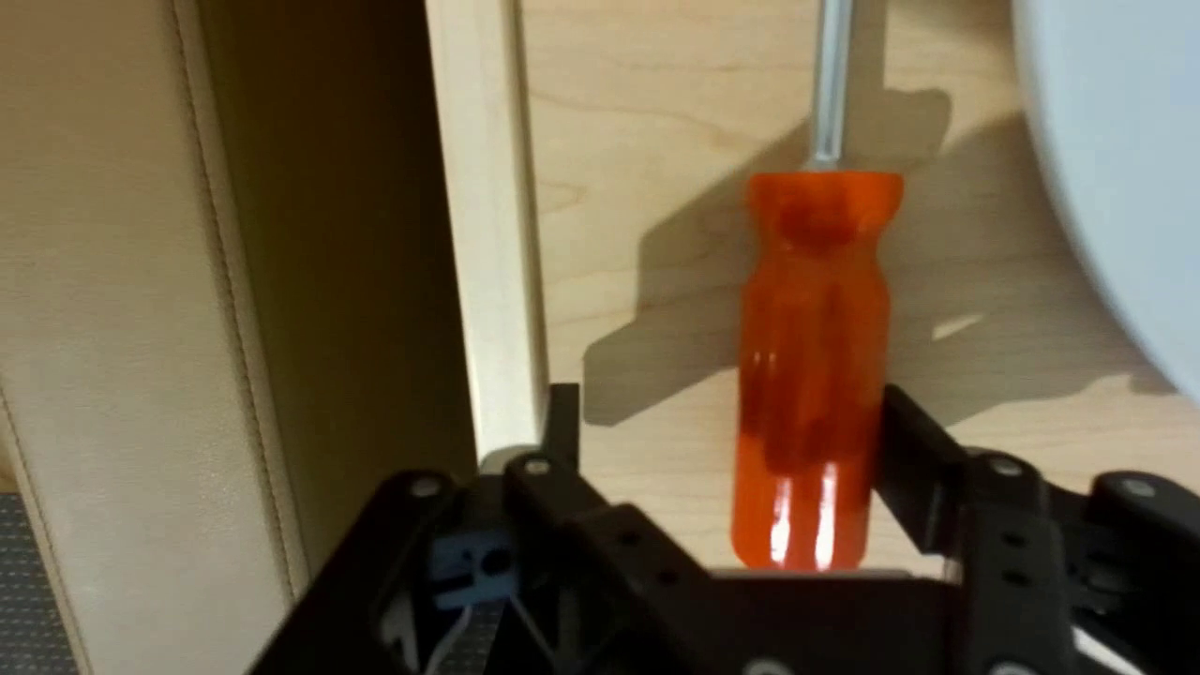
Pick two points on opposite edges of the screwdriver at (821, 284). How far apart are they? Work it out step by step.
True size ~ 2.7 cm
Edge pixels: (747, 281), (886, 288)
Apparent size = sqrt((886 - 747)**2 + (288 - 281)**2) = 139 px
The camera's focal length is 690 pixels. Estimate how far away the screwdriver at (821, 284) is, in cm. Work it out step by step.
Distance = focal length * true size / apparent size = 690 * 2.7 / 139 = 13.4 cm
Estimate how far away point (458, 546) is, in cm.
11.1
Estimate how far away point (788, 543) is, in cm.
14.6
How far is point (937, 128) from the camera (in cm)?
14.0
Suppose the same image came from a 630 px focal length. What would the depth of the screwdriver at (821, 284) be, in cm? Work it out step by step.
Distance = focal length * true size / apparent size = 630 * 2.7 / 139 = 12.2 cm
